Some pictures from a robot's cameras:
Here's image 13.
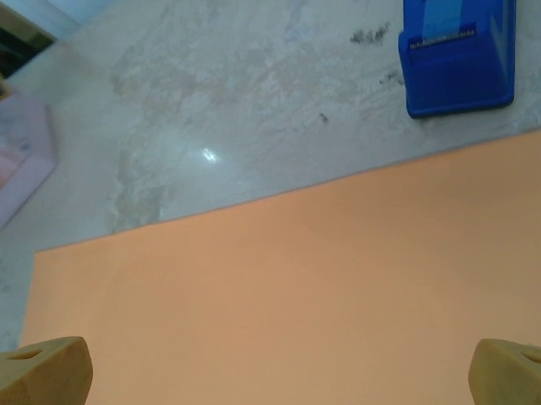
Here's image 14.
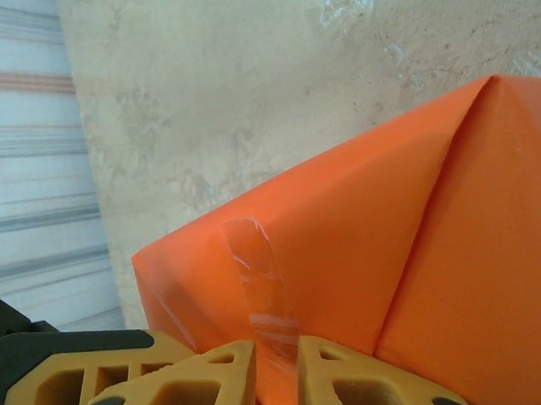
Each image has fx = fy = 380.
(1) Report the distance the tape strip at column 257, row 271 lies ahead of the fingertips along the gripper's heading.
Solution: About 11 mm
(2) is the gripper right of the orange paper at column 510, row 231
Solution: No
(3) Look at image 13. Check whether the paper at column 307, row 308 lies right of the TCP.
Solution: Yes
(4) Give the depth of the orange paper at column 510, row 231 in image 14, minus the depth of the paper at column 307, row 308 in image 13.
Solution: -207 mm
